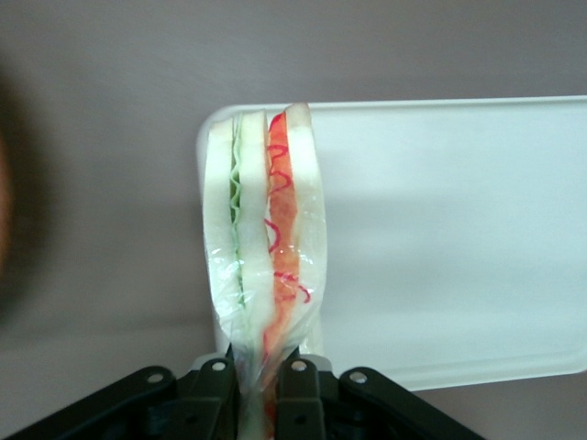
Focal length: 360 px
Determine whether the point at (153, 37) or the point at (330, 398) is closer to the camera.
The point at (330, 398).

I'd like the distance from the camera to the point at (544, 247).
About 0.329 m.

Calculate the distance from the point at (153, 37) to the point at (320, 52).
About 0.126 m.

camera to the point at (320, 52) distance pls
About 0.276 m.

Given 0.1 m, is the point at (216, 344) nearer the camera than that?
Nope.

